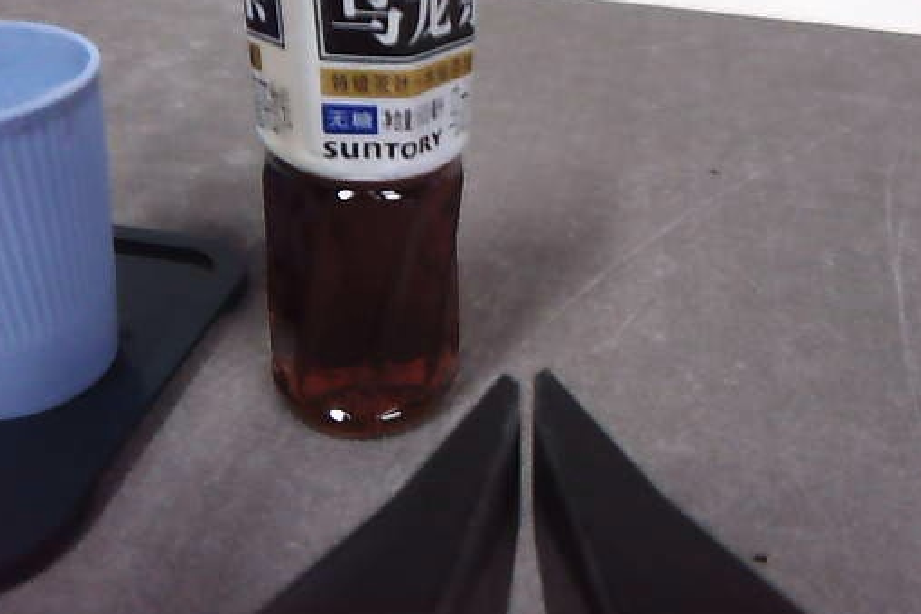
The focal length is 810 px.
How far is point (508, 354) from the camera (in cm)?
31.1
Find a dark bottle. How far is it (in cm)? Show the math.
Position in the image: (365, 116)
Edge pixels: (257, 105), (466, 105)
Apparent size = 466 − 257 = 209 px
Physical size ≈ 5.4 cm
Depth = focal length × physical size ÷ apparent size = 810 × 5.4 ÷ 209 = 20.9 cm
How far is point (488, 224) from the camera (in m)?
0.385
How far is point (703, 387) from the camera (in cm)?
30.5
